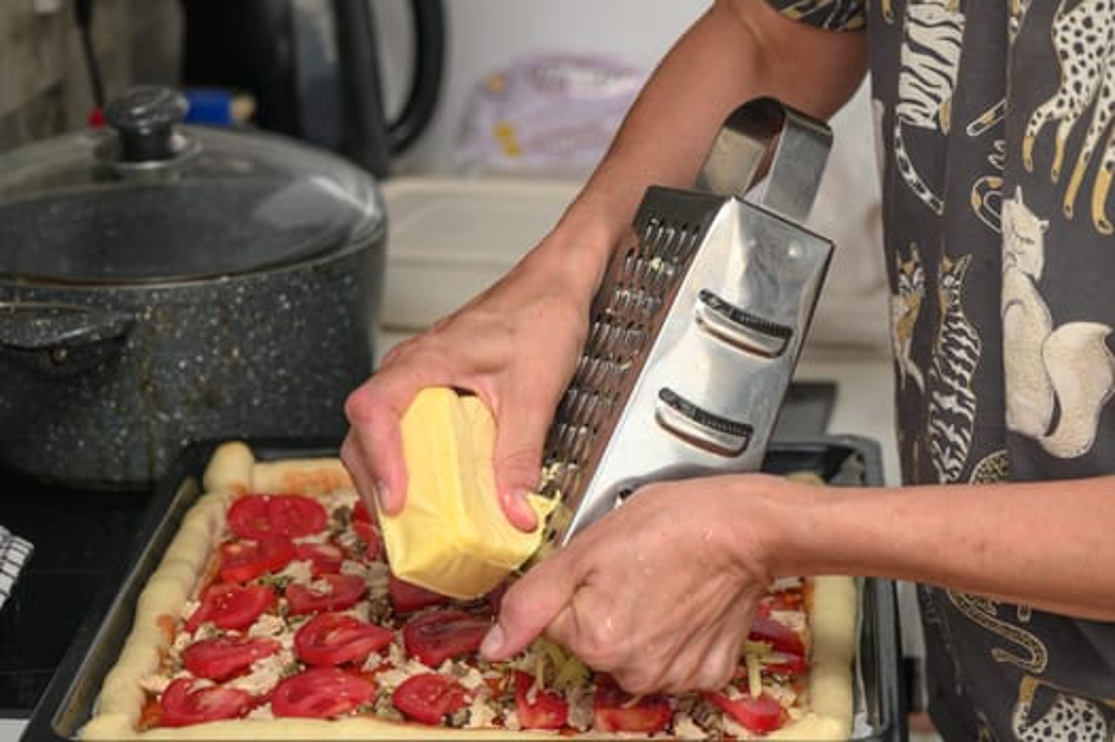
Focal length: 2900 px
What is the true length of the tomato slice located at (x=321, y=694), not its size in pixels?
0.05 m.
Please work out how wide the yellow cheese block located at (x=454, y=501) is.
0.08 m.
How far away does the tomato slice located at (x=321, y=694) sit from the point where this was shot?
1.34 m.
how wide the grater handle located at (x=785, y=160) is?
0.06 m.
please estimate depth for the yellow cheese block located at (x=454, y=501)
1.33 m.
